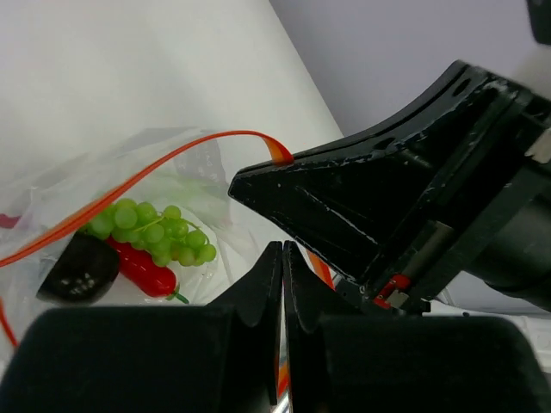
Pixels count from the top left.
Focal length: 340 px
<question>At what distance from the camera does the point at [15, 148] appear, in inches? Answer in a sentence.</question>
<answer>The range from the camera to the point at [15, 148] is 12.2in.</answer>
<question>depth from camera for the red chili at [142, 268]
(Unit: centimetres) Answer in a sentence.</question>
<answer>From the lens, the red chili at [142, 268] is about 32.2cm away.</answer>
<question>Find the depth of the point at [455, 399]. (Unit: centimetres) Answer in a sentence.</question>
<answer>The point at [455, 399] appears at a camera distance of 2.9cm.</answer>
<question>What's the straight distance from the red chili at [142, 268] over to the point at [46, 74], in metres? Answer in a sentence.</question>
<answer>The real-world distance between the red chili at [142, 268] and the point at [46, 74] is approximately 0.223m.</answer>
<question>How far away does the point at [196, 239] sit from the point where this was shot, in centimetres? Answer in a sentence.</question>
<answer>The range from the camera to the point at [196, 239] is 34.5cm.</answer>
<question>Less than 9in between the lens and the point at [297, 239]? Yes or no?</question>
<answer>Yes</answer>
